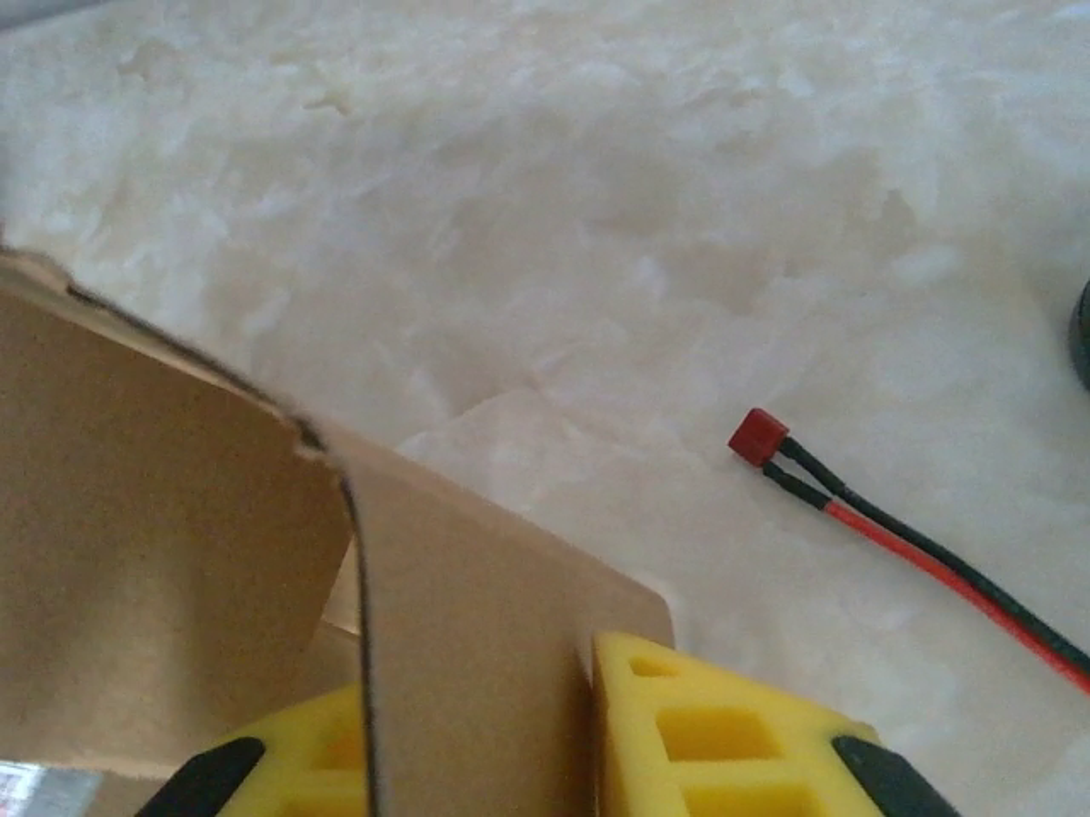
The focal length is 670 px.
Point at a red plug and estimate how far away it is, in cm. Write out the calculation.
Location: (758, 438)
Edges: (743, 459), (772, 417)
Apparent span = √((772 - 743)² + (459 - 417)²) = 51 px
Real span ≈ 1.4 cm
Depth = focal length · real span / apparent span = 670 · 1.4 / 51 = 18.4 cm
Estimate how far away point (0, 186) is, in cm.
38.3
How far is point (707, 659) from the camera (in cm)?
17.8
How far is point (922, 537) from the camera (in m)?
0.162
